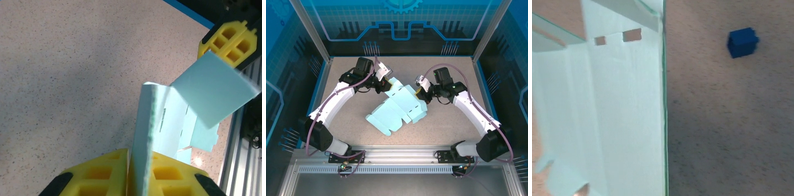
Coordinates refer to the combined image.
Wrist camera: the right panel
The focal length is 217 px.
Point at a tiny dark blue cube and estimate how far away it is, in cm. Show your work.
Position in the image: (743, 42)
Edges: (739, 29), (746, 55)
Span in pixels = √((746 - 739)² + (55 - 29)²) = 27 px
Physical span ≈ 4.5 cm
Depth = focal length × physical span / span in pixels = 217 × 4.5 / 27 = 36.2 cm
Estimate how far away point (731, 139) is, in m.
0.322
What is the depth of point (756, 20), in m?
0.408
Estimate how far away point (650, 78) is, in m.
0.103
